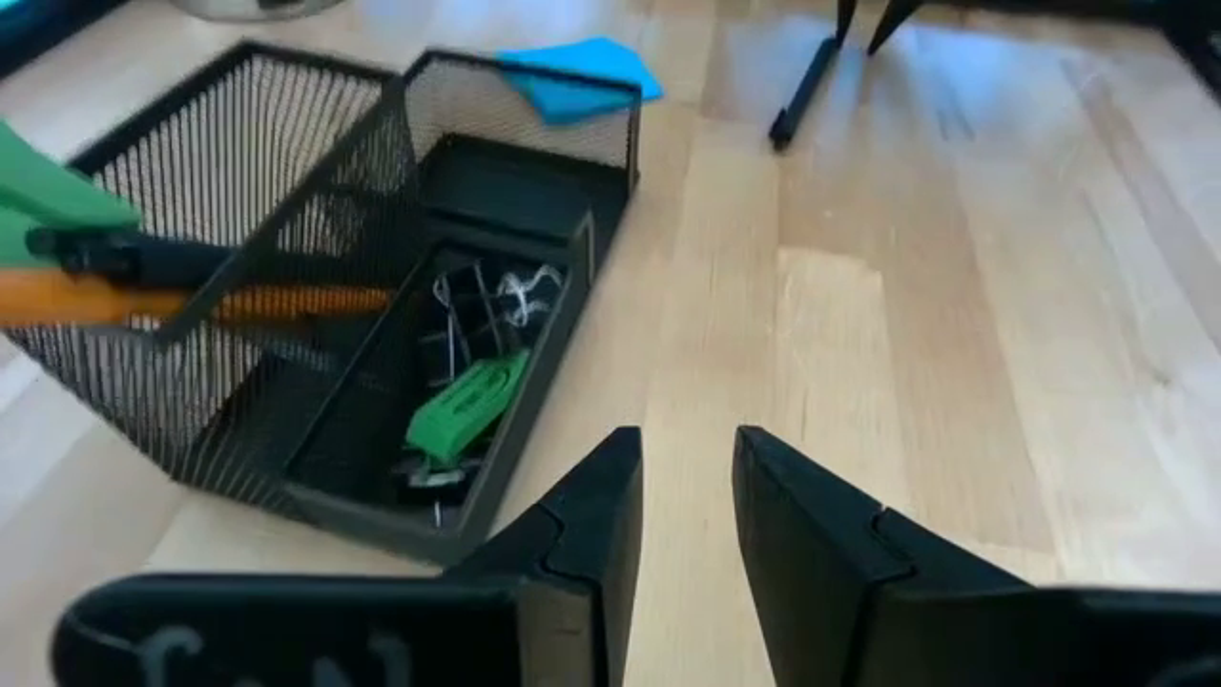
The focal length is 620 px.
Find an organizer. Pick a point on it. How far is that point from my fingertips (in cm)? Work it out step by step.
Where the fingertips would meet: pixel (673, 458), depth ≈ 11.0 cm
Organizer: pixel (281, 392), depth ≈ 17.2 cm
Forward = object depth - fingertip depth = 17.2 - 11.0 = 6.2 cm
Right of the fingertips ≈ -10.4 cm
Down from the fingertips ≈ -0.7 cm
Total distance = √(forward² + right² + down²) = √(6.2² + (-10.4)² + (-0.7)²) = 12.1 cm
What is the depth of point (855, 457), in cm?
21.9
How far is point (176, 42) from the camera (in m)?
0.375
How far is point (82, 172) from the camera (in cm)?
14.4
